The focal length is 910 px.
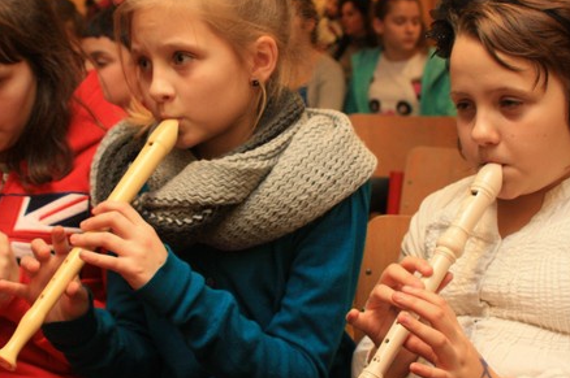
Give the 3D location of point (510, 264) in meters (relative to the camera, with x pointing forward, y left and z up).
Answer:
(1.22, -0.30, -0.10)

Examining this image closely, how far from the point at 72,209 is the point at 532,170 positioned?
2.39 ft

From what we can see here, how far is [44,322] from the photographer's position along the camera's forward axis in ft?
4.16

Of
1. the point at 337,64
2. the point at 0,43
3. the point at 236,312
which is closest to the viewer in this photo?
the point at 236,312

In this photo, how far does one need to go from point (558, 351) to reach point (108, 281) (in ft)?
2.28

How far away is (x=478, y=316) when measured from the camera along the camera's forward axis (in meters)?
1.26

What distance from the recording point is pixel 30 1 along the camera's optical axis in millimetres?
1491

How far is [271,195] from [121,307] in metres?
0.34

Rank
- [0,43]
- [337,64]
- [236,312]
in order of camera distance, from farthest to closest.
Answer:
[337,64] → [0,43] → [236,312]

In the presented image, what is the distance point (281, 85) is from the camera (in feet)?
4.56

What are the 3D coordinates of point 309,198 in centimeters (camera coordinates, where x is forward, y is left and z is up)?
(124, -3, -1)

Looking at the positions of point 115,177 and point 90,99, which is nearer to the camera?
point 115,177

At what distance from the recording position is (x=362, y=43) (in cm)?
477

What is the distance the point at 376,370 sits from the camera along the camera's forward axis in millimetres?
1090

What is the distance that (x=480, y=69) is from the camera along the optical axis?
1185mm

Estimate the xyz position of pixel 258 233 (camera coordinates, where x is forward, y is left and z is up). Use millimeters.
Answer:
(1253, 37, -61)

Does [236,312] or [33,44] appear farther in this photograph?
[33,44]

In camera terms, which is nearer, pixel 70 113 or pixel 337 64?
pixel 70 113

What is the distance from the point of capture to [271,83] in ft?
4.55

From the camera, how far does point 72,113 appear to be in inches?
61.8

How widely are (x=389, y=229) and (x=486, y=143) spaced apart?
406 millimetres

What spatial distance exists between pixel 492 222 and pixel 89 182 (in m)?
0.65

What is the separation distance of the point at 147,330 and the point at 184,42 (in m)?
0.45
